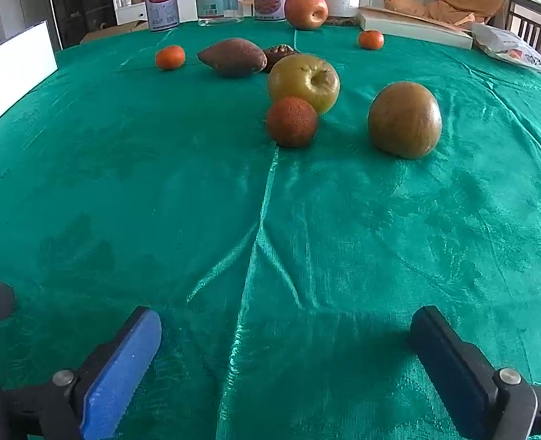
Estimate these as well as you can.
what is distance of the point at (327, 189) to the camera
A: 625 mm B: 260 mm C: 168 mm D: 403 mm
C
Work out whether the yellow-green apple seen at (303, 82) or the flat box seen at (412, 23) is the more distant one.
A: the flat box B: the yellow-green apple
A
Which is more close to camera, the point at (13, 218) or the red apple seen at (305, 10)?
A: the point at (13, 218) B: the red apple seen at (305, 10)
A
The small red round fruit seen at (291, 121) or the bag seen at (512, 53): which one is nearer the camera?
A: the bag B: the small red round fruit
B
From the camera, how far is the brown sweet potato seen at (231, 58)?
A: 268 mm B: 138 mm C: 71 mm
A
